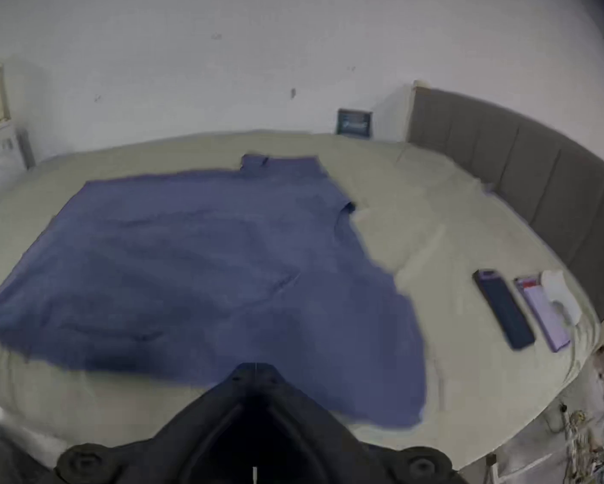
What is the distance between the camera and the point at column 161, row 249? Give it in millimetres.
Approximately 306 millimetres.

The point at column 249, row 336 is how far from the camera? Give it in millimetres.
Estimated at 227 millimetres.

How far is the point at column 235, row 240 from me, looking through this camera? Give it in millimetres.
Its depth is about 340 millimetres.

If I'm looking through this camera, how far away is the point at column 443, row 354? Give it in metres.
It's 0.233 metres away.

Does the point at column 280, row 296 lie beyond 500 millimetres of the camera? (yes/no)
no

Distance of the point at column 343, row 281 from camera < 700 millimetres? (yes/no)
yes

